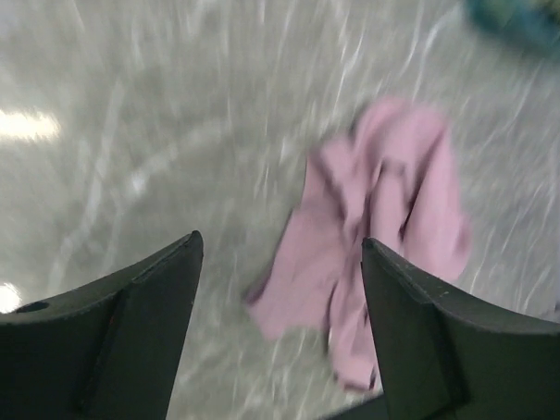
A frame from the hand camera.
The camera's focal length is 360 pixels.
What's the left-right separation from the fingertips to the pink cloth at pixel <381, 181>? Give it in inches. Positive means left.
-3.7
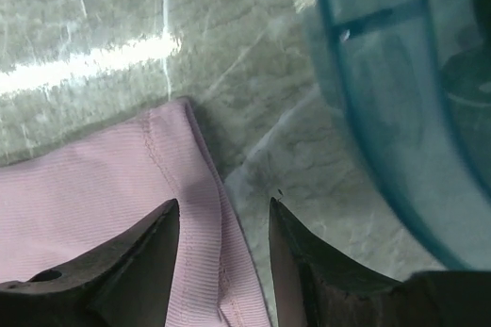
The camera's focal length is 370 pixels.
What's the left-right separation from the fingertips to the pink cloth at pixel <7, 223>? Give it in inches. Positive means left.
3.9
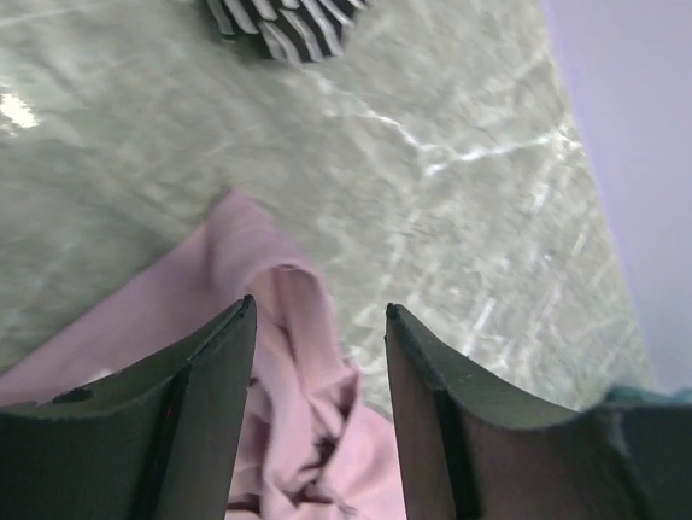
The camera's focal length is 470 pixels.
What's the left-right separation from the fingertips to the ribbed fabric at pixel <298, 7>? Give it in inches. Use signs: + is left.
0.5
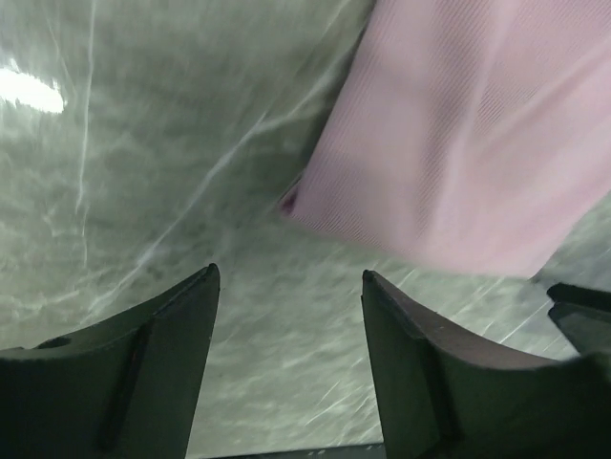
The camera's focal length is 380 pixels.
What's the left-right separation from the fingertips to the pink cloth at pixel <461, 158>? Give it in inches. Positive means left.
-3.0
